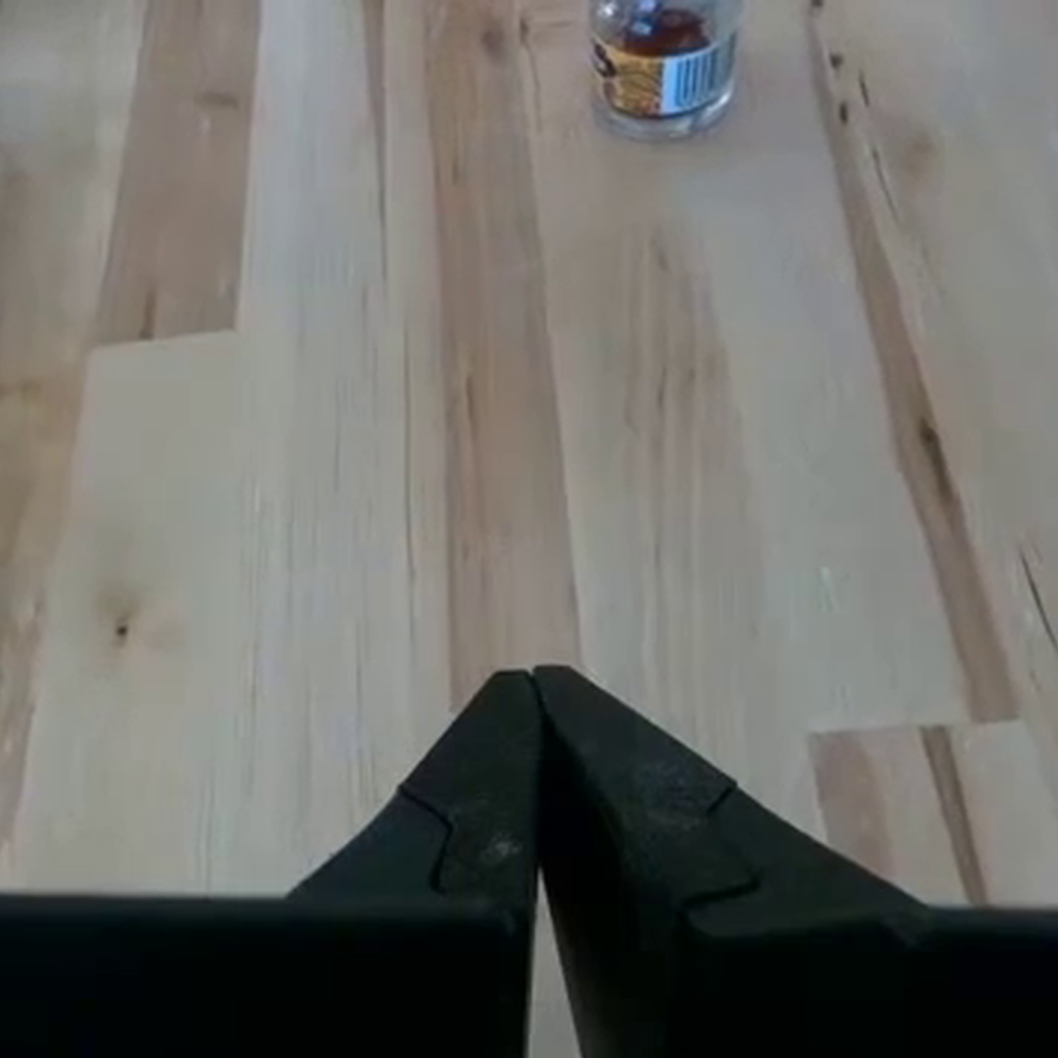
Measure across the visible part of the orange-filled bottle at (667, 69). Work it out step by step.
True size: about 3.8 cm
Endpoints: (595, 69), (735, 69)
Apparent size = 735 - 595 = 140 px
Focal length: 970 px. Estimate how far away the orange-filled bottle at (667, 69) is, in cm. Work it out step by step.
Distance from the camera = focal length * true size / apparent size = 970 * 3.8 / 140 = 26.3 cm
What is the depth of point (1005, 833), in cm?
18.5
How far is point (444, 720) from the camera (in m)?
0.213
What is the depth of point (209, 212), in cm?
29.6
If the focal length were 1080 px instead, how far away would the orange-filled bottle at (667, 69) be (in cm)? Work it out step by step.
Distance from the camera = focal length * true size / apparent size = 1080 * 3.8 / 140 = 29.3 cm
